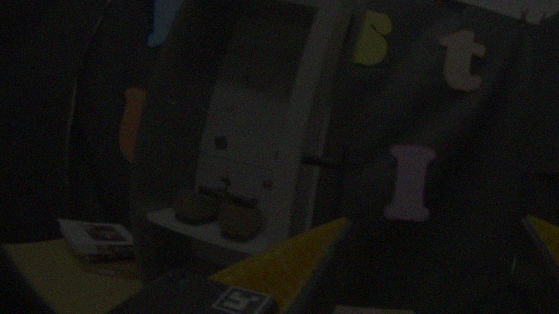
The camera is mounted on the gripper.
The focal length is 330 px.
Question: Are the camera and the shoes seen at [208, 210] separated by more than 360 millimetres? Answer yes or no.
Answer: yes

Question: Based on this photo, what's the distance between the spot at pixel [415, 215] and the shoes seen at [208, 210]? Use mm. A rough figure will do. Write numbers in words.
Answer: six hundred sixty millimetres

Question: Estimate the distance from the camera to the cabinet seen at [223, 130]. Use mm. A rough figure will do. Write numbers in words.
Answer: eight hundred ninety-nine millimetres

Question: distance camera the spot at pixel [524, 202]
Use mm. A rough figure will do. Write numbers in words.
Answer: eight hundred sixty-two millimetres

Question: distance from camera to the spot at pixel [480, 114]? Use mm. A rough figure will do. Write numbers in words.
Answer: nine hundred twenty-eight millimetres

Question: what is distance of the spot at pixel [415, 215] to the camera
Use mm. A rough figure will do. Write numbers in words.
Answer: one thousand millimetres

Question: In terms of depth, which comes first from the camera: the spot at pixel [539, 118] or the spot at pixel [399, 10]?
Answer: the spot at pixel [539, 118]

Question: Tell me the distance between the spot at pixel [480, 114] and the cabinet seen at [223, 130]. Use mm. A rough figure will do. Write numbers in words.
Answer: eight hundred twenty-seven millimetres

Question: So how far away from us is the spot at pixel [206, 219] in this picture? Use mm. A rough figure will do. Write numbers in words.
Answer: seven hundred fifty-seven millimetres

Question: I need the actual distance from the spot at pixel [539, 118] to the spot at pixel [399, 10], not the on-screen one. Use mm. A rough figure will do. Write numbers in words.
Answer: six hundred ninety millimetres

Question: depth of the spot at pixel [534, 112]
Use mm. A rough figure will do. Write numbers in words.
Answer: eight hundred forty-nine millimetres

